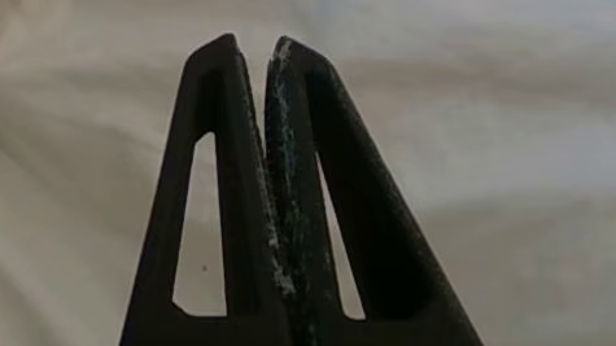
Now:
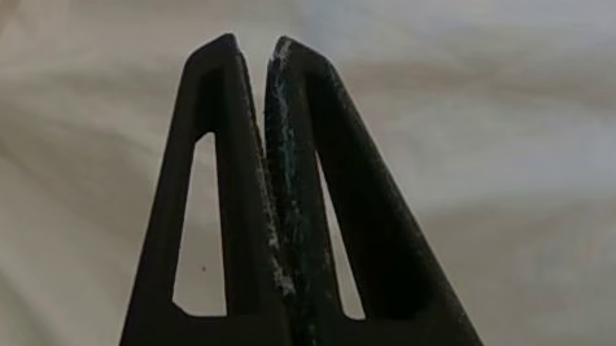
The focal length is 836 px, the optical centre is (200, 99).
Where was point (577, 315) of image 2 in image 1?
[579, 314]
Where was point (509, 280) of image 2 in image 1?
[510, 279]
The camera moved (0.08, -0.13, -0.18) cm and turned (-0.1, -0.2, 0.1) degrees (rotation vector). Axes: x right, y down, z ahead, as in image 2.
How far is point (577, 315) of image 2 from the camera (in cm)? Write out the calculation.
In image 1: (579, 314)
Lens distortion: small
Corrected for the turn = (579, 314) rotated by (0.1, 0.2, -0.1) degrees = (583, 312)
Parallax in x = 583 - 577 = 6 px, too small to triangulate
Estimated depth ~ 28.8 cm
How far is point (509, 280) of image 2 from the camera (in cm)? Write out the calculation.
In image 1: (510, 279)
Lens distortion: small
Corrected for the turn = (510, 279) rotated by (0.1, 0.2, -0.1) degrees = (514, 277)
Parallax in x = 514 - 509 = 5 px, too small to triangulate
Estimated depth ~ 29.3 cm
